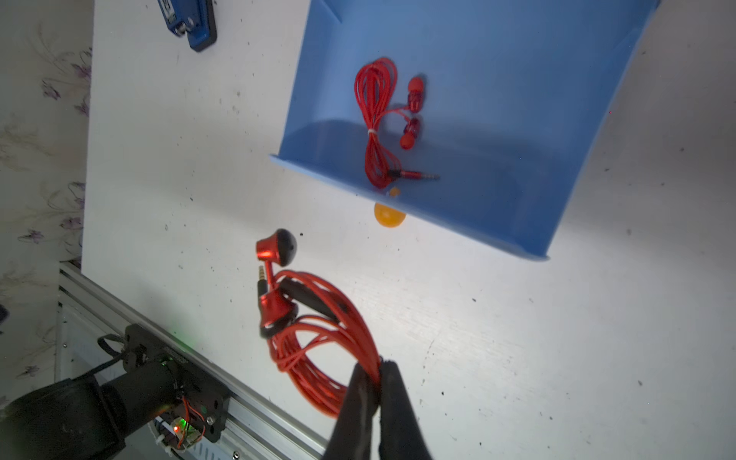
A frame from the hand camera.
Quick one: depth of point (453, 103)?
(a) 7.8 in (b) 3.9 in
(a)
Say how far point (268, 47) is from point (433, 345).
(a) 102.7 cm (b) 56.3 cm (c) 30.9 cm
(c)
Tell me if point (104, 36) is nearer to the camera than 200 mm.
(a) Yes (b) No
(b)
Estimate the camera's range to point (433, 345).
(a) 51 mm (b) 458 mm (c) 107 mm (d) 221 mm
(d)
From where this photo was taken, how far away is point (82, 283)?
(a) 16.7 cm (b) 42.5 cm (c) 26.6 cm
(b)
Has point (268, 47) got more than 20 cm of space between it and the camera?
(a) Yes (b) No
(a)
